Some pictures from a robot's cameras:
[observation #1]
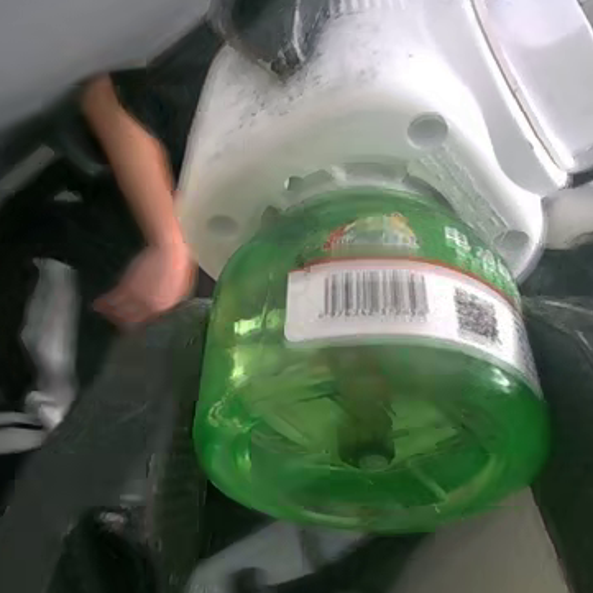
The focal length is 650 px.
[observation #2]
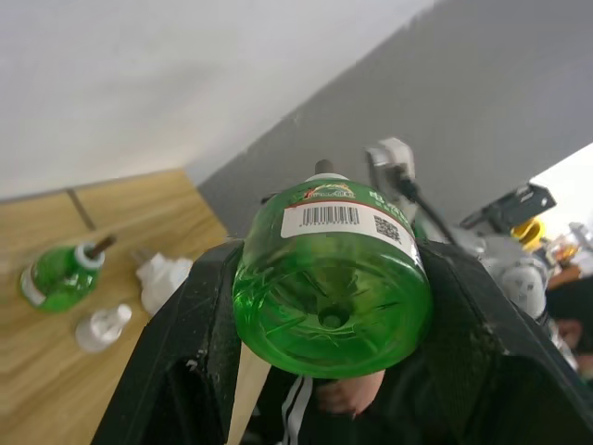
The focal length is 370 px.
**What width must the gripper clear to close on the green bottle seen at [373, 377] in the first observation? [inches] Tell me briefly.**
Close to 1.5 inches.

